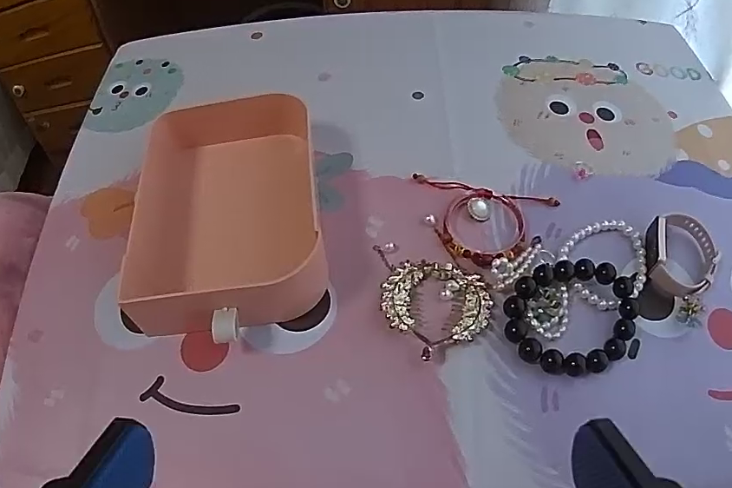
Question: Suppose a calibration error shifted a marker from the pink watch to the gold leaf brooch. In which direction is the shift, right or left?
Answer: left

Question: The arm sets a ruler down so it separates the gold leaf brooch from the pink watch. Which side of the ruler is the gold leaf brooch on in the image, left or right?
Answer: left

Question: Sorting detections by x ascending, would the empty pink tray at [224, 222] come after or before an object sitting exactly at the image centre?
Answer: before

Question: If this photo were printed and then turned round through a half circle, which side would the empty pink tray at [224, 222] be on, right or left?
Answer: right

